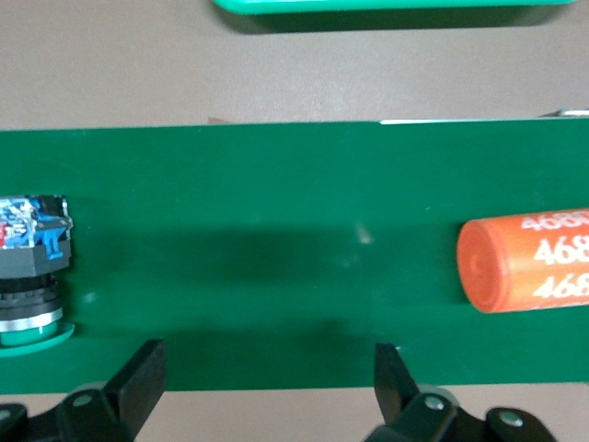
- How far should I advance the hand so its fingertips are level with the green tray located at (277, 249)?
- approximately 3.3 cm
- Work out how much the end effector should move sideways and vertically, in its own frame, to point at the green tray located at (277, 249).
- 0.1 cm right, 4.2 cm up
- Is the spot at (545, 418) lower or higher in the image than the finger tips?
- lower
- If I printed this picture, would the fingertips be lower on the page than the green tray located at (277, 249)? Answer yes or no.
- yes
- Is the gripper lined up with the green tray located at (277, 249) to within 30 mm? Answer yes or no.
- no
